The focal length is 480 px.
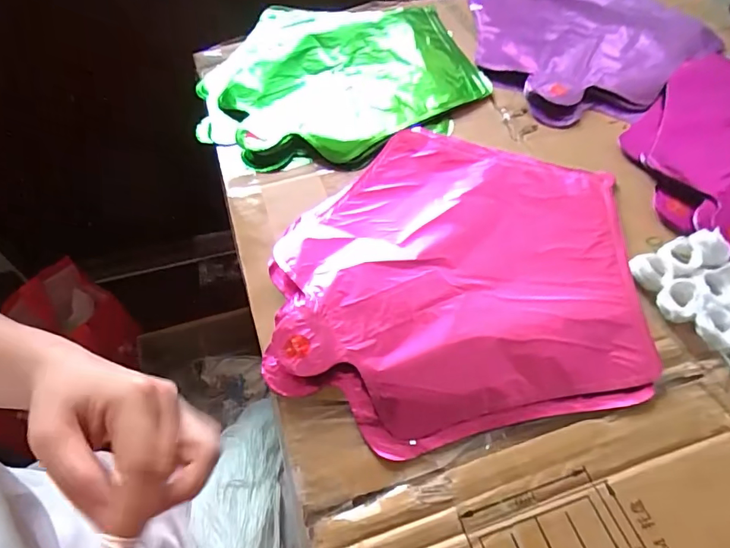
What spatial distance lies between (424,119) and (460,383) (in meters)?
0.247

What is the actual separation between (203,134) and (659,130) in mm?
397

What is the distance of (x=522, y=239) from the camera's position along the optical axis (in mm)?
342

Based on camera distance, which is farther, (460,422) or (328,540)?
(460,422)

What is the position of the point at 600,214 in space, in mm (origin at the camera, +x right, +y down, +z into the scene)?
(170, -43, 353)

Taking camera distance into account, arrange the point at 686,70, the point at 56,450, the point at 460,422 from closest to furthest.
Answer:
1. the point at 56,450
2. the point at 460,422
3. the point at 686,70

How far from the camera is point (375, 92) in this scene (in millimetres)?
451

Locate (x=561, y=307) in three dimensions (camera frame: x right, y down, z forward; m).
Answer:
(0.123, 0.021, 0.308)

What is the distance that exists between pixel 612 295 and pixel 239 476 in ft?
1.104

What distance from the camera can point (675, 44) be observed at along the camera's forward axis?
1.639 feet

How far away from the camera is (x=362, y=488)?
26.1cm

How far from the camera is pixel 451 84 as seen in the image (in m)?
0.452

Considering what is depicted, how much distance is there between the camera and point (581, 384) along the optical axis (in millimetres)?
284

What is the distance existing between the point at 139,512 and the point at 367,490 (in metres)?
0.116

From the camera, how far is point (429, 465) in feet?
0.870

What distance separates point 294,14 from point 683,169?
0.429m

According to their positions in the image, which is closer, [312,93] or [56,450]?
[56,450]

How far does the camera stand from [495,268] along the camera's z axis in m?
0.327

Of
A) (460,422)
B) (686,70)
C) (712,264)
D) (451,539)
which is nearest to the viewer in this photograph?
(451,539)

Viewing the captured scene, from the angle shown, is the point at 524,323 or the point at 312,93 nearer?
the point at 524,323

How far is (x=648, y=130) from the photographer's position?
1.376 feet

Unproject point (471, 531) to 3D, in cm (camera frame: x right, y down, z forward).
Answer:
(5.4, 13.1, 24.6)

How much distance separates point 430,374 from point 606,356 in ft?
0.346
